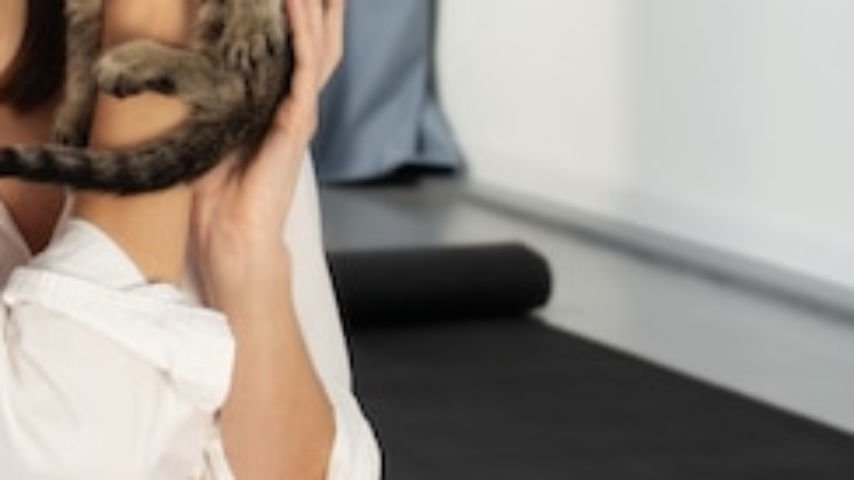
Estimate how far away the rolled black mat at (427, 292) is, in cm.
390.6
